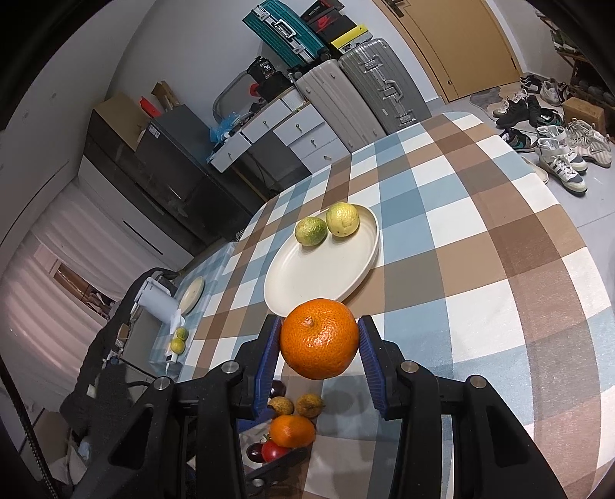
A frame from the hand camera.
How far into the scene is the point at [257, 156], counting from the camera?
2.333 m
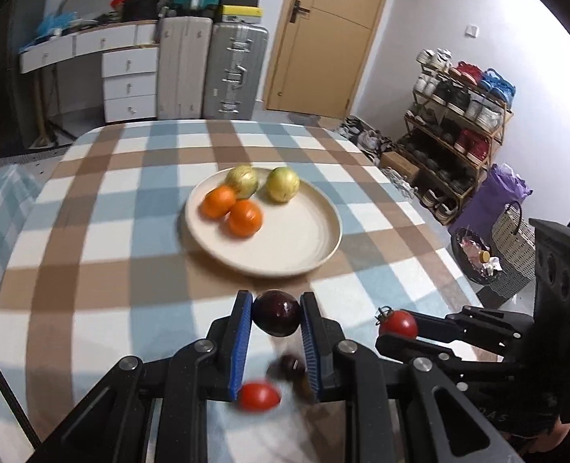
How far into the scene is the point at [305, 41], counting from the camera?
1.961 m
